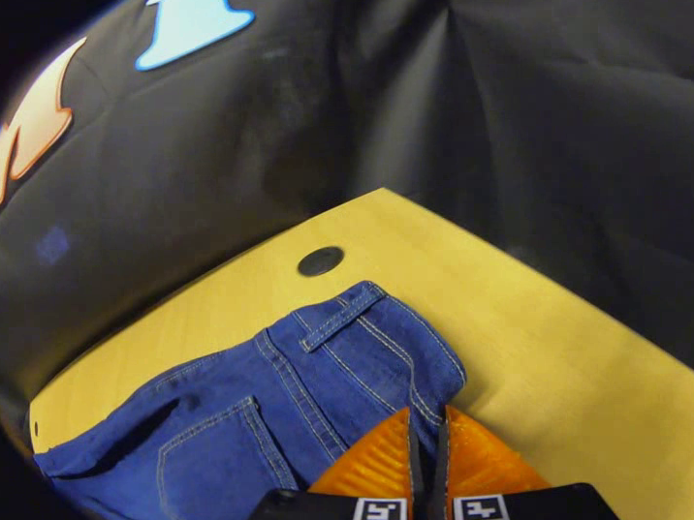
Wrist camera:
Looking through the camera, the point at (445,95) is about 46.5 centimeters away.
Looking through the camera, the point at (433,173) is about 53.9 centimeters away.
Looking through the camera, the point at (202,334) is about 32.0 centimeters away.
